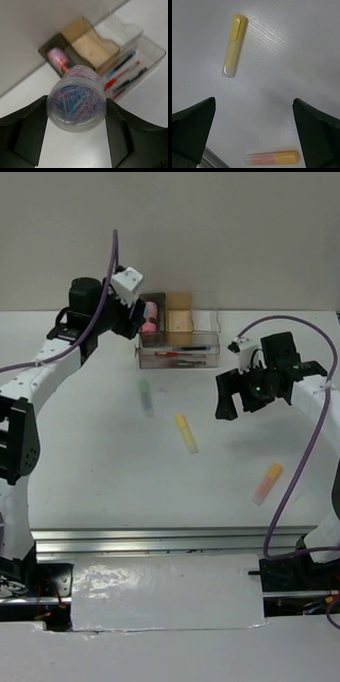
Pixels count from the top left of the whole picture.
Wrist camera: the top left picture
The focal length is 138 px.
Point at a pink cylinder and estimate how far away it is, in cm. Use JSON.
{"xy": [59, 59], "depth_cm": 37.8}
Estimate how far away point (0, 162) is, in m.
0.07
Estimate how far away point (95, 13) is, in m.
0.42
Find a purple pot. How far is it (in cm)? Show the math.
Location: (76, 99)
Opposite edges: (57, 82), (101, 122)
Apparent size = sqrt((101 - 57)**2 + (122 - 82)**2) = 59 px
Real size ~ 5.7 cm
Depth = focal length * real size / apparent size = 138 * 5.7 / 59 = 13.3 cm
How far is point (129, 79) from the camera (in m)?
0.36
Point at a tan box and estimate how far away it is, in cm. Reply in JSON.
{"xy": [92, 47], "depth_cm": 42.5}
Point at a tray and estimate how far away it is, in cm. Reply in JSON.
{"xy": [156, 52], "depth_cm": 38.1}
